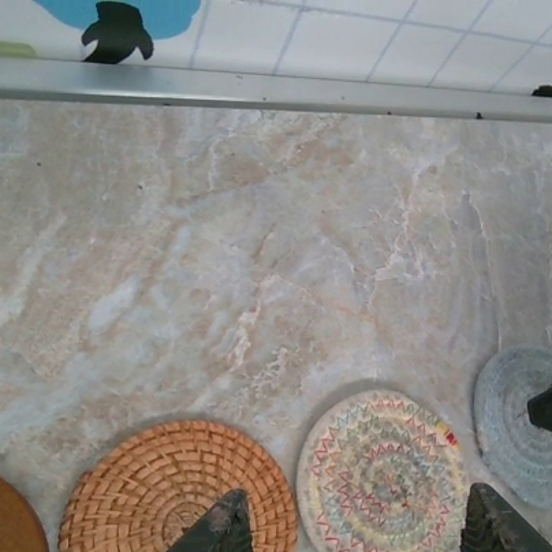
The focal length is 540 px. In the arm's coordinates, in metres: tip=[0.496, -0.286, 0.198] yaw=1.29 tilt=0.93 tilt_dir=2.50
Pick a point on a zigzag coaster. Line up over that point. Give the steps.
Zigzag coaster: at (381, 467)
Where the gripper would land: (188, 530)
Error right in the image: about 0.101 m
Error up in the image: about 0.033 m
Image right, in the arm's axes = (cos(yaw), sin(yaw)) = (cos(1.29), sin(1.29)) = (0.277, 0.961)
Image up, in the arm's axes = (-sin(yaw), cos(yaw)) = (-0.961, 0.277)
Move = error right * image right + error up * image up = 0.101 * (0.277, 0.961) + 0.033 * (-0.961, 0.277) = (-0.004, 0.106) m
Target = tip + move = (0.496, -0.286) + (-0.004, 0.106) = (0.492, -0.180) m
Distance to move = sqrt((-0.004)^2 + 0.106^2) = 0.106 m
Lined up to begin with (within 0.02 m)? 0.106 >= 0.02, so no
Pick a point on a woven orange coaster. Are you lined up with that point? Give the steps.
Woven orange coaster: at (166, 474)
Where the gripper would land: (188, 530)
Error right in the image: about -0.014 m
Error up in the image: about 0.025 m
Image right, in the arm's axes = (cos(yaw), sin(yaw)) = (cos(1.29), sin(1.29)) = (0.277, 0.961)
Image up, in the arm's axes = (-sin(yaw), cos(yaw)) = (-0.961, 0.277)
Move = error right * image right + error up * image up = -0.014 * (0.277, 0.961) + 0.025 * (-0.961, 0.277) = (-0.028, -0.007) m
Target = tip + move = (0.496, -0.286) + (-0.028, -0.007) = (0.468, -0.293) m
Distance to move = sqrt((-0.028)^2 + (-0.007)^2) = 0.029 m
Lined up (within 0.02 m)? 0.029 >= 0.02, so no
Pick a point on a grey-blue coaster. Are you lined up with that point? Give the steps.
Grey-blue coaster: at (545, 467)
Where the gripper would land: (188, 530)
Error right in the image: about 0.219 m
Error up in the image: about 0.038 m
Image right, in the arm's axes = (cos(yaw), sin(yaw)) = (cos(1.29), sin(1.29)) = (0.277, 0.961)
Image up, in the arm's axes = (-sin(yaw), cos(yaw)) = (-0.961, 0.277)
Move = error right * image right + error up * image up = 0.219 * (0.277, 0.961) + 0.038 * (-0.961, 0.277) = (0.024, 0.221) m
Target = tip + move = (0.496, -0.286) + (0.024, 0.221) = (0.520, -0.065) m
Distance to move = sqrt(0.024^2 + 0.221^2) = 0.222 m
Lined up (within 0.02 m)? 0.222 >= 0.02, so no
